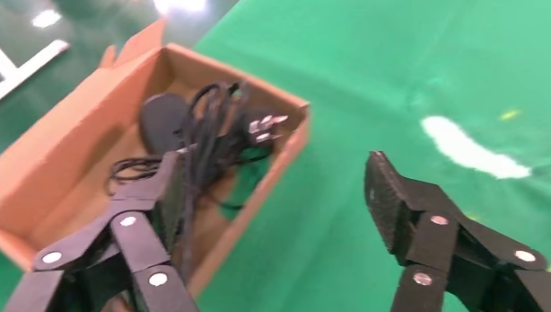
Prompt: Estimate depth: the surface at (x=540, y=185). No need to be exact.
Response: The camera is 14 in from the surface at (x=540, y=185).

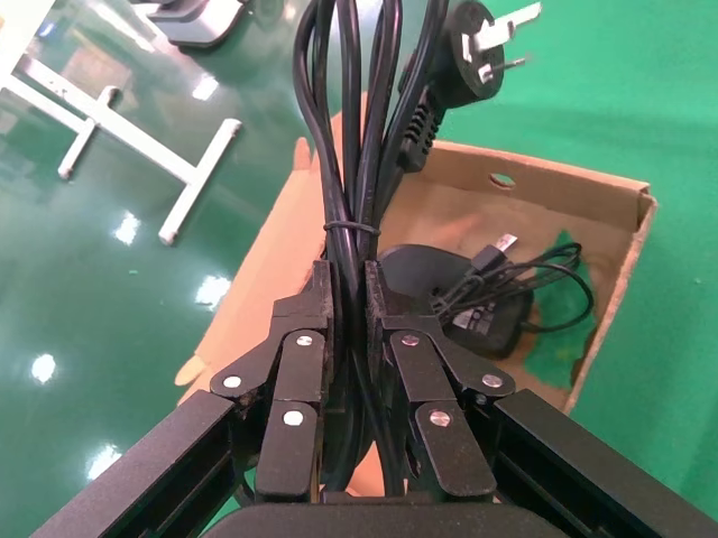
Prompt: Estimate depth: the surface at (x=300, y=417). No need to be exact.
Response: The camera is 4 in from the surface at (x=300, y=417).

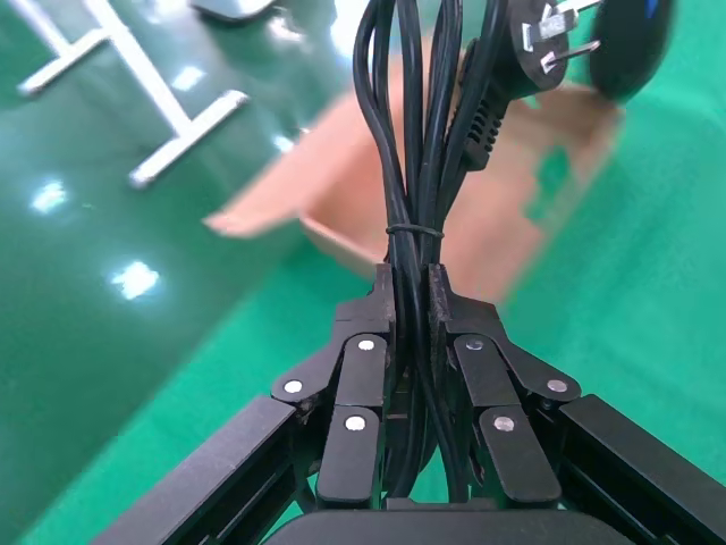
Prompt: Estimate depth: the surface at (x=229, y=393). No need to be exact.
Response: The camera is 16 in from the surface at (x=229, y=393).

